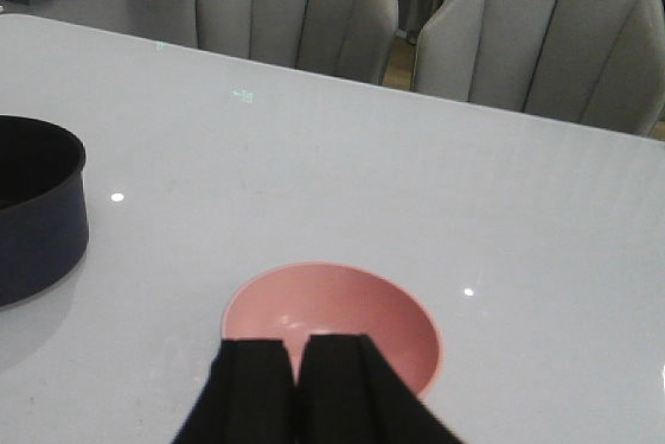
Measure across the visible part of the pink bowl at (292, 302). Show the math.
Physical size: about 13.1 cm
Opposite edges: (228, 306), (439, 339)
Size in pixels = sqrt((439 - 228)^2 + (339 - 306)^2) = 214 px
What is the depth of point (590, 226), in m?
0.59
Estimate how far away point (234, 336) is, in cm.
36.3
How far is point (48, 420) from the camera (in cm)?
35.2
